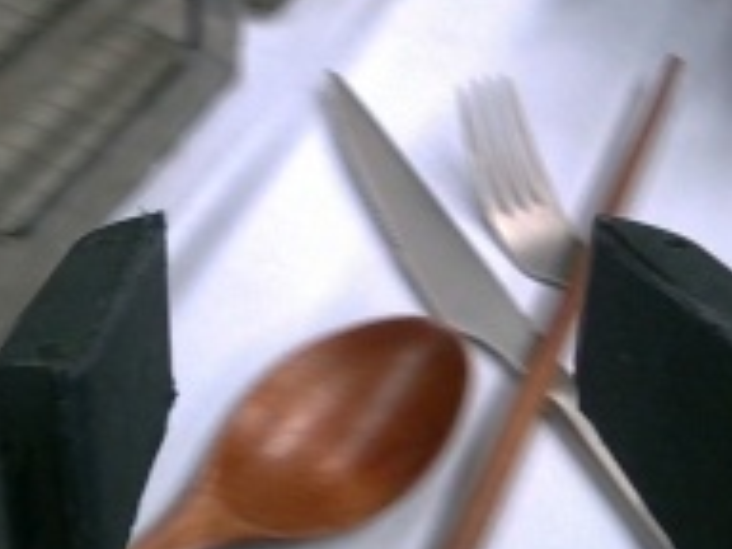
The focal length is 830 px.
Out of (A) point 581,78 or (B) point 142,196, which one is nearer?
(B) point 142,196

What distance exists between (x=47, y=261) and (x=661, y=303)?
0.16m

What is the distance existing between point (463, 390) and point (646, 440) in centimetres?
10.6

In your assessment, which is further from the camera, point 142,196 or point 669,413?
point 142,196

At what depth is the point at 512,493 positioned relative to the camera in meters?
0.20

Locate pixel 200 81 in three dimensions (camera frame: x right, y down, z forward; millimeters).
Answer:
(-49, -57, 238)

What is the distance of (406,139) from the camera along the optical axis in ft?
0.86

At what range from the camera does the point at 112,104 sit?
214 mm

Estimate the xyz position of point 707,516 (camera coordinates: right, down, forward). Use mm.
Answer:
(31, 22, 81)

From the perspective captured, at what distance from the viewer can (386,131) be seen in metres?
0.26

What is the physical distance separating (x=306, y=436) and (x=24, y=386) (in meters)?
0.12

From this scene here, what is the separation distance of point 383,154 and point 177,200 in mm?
63

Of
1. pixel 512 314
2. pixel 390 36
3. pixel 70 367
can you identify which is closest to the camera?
pixel 70 367

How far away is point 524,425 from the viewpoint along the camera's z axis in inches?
7.96

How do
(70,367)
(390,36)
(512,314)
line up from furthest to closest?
(390,36) → (512,314) → (70,367)

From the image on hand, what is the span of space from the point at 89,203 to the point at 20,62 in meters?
0.06

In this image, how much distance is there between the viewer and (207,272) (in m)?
0.22

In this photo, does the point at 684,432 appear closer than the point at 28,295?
Yes

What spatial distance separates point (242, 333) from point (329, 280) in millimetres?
30

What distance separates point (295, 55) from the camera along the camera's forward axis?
10.96 inches

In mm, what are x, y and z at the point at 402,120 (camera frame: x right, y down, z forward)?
(11, -50, 269)

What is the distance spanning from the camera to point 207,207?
234 mm

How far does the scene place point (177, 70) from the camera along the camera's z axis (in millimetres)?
222
